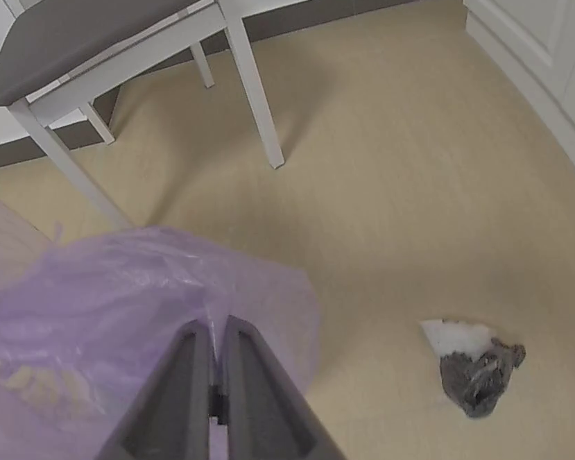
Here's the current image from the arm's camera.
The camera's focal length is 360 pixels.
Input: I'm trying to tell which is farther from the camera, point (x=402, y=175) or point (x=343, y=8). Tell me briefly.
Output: When point (x=402, y=175) and point (x=343, y=8) are compared by camera distance, the farther is point (x=343, y=8).
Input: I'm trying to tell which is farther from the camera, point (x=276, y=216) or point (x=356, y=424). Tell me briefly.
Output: When point (x=276, y=216) and point (x=356, y=424) are compared by camera distance, the farther is point (x=276, y=216).
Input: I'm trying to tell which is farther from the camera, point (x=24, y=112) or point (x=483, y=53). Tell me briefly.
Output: When point (x=24, y=112) and point (x=483, y=53) are compared by camera distance, the farther is point (x=483, y=53).
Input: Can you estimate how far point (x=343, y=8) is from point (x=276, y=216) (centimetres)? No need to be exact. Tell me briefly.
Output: The actual distance between point (x=276, y=216) and point (x=343, y=8) is close to 70 centimeters.
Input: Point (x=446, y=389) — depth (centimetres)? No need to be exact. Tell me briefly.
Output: In this image, the depth of point (x=446, y=389) is roughly 44 centimeters.
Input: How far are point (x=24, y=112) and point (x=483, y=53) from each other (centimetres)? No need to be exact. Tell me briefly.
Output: From point (x=24, y=112) to point (x=483, y=53) it is 101 centimeters.
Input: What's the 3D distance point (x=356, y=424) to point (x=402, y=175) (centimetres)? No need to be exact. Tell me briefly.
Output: A straight line from point (x=356, y=424) to point (x=402, y=175) would be 44 centimeters long.
